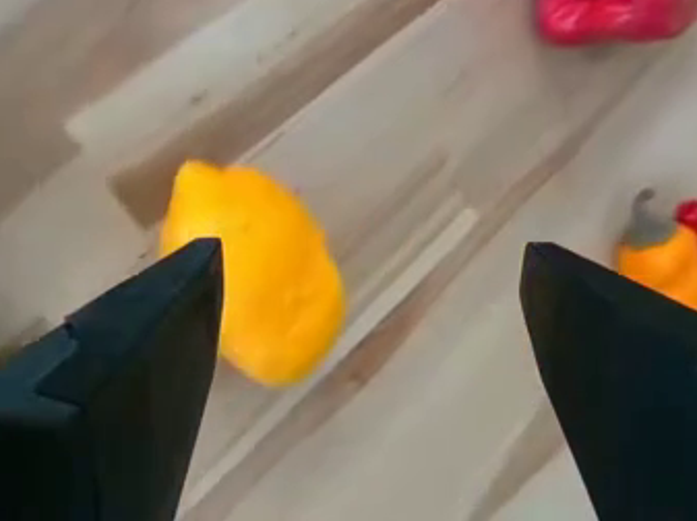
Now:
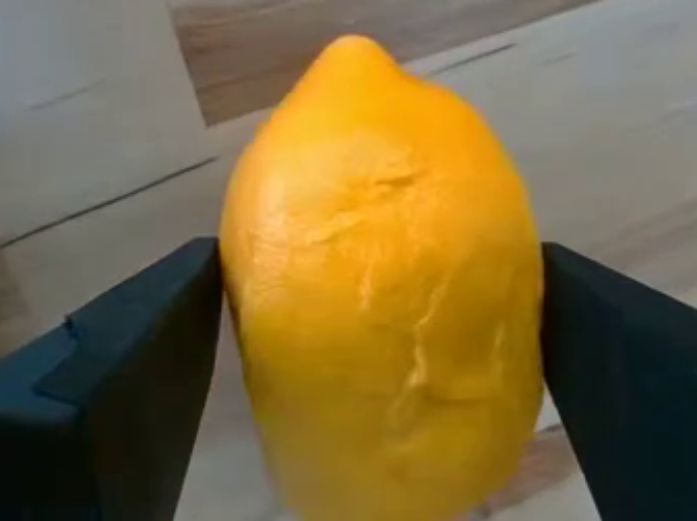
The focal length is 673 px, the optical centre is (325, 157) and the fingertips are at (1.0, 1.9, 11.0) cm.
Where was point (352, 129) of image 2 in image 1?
[207, 210]
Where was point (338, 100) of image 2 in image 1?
[194, 197]
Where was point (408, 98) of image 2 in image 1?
[230, 183]
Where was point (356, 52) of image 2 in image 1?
[193, 169]
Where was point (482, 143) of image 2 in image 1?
[276, 194]
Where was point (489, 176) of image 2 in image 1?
[284, 212]
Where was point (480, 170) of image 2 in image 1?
[279, 210]
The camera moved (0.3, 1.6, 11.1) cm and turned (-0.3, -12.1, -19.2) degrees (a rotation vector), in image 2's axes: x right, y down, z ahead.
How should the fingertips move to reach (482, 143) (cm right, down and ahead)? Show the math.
Same point in image 1: (276, 194)
Lens distortion: small
Corrected for the turn = (276, 194) rotated by (0.3, 12.1, 19.2) degrees = (407, 196)
Disparity in x = 407 - 482 = -75 px
Pixels from centre = 407 - 325 = 82 px
Depth = (focal length * move right - pixels from centre * move ahead) / disparity = (673 * 0.3 - 82 * 11.1) / (-75) = (201.9 - 910.2) / (-75) = -708.3 / (-75) = 9.4 cm
Right of the camera = (x - centre x) * depth / focal length = (482 - 325) * 9.4 / 673 = 2.2 cm
Down from the camera = (y - centre y) * depth / focal length = (143 - 157) * 9.4 / 673 = -0.2 cm
From the fingertips = (right, down, depth) - fingertips = (2.2, -0.2, 9.4) - (1.0, 1.9, 11.0) = (1.2, -2.1, -1.6) cm
Between the fingers? no
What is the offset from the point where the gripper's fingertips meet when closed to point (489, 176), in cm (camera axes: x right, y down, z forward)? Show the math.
Same point in image 1: (284, 212)
Lens distortion: small
Corrected for the turn = (284, 212) rotated by (0.3, 12.1, 19.2) degrees = (409, 216)
Disparity in x = 409 - 489 = -80 px
Pixels from centre = 409 - 325 = 84 px
Depth = (focal length * move right - pixels from centre * move ahead) / disparity = (673 * 0.3 - 84 * 11.1) / (-80) = (201.9 - 932.4) / (-80) = -730.5 / (-80) = 9.1 cm
Right of the camera = (x - centre x) * depth / focal length = (489 - 325) * 9.1 / 673 = 2.2 cm
Down from the camera = (y - centre y) * depth / focal length = (176 - 157) * 9.1 / 673 = 0.3 cm
From the fingertips = (right, down, depth) - fingertips = (2.2, 0.3, 9.1) - (1.0, 1.9, 11.0) = (1.2, -1.6, -1.9) cm
Between the fingers? no
